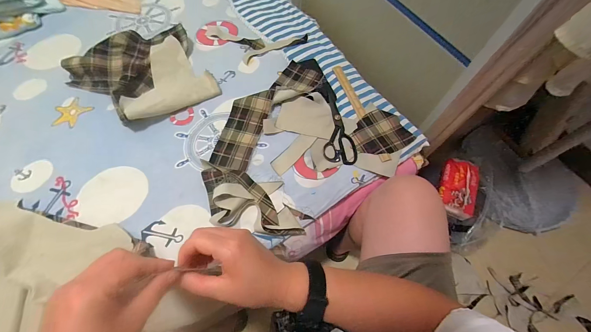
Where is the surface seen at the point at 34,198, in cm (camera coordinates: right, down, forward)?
(-59.0, 7.4, 56.9)

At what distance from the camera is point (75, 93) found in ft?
2.262

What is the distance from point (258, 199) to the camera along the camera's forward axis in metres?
0.581

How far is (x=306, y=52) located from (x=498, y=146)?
2.796 ft

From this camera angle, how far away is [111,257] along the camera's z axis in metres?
0.228

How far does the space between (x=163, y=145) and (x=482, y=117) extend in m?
1.159

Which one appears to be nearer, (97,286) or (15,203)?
(97,286)

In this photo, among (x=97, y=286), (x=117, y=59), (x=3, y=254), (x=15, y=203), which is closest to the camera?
(x=97, y=286)

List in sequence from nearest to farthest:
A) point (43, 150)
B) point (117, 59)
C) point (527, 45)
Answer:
point (527, 45) → point (43, 150) → point (117, 59)

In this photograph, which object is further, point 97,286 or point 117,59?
point 117,59

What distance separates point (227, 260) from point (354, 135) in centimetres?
49.9

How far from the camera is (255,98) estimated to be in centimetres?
68.4

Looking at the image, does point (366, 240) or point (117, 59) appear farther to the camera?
point (117, 59)

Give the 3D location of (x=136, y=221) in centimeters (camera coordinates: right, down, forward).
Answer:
(-35.3, 12.4, 55.9)

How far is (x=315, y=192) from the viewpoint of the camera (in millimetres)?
597

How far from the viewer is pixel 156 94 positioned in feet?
2.186

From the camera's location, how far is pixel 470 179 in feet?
2.620

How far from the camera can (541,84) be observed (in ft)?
1.588

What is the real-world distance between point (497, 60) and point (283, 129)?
1.547 ft

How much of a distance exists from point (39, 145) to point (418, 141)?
972 millimetres

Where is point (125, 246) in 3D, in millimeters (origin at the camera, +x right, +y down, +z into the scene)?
(-347, 164, 515)

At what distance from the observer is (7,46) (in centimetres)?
78.6

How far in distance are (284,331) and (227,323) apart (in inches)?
13.58
